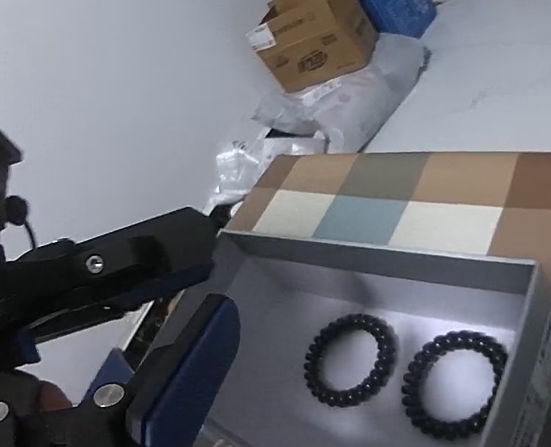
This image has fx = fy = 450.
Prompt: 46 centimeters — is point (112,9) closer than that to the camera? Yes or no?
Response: no

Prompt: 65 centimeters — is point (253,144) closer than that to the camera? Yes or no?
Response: no

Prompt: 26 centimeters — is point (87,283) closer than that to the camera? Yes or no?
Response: yes

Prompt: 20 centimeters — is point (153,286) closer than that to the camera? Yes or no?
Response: yes

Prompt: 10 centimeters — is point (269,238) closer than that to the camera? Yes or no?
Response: no

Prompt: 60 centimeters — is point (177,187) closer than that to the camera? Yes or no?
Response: no

